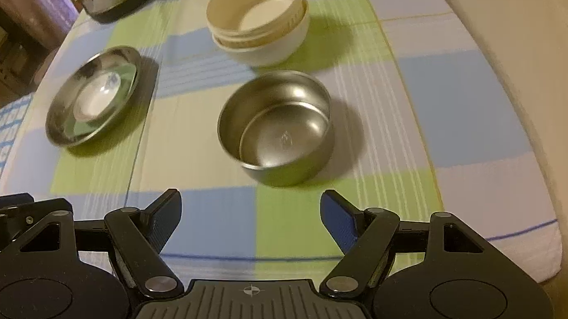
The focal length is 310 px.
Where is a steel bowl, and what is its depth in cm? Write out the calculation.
Position in the image: (273, 125)
Edge pixels: (270, 72), (280, 186)
Apparent size = sqrt((280 - 270)**2 + (186 - 72)**2) = 114 px
Real size ~ 11.9 cm
Depth = focal length * real size / apparent size = 310 * 11.9 / 114 = 32.4 cm
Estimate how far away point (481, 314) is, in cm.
3.9
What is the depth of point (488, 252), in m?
0.06
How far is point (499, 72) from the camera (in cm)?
27.3
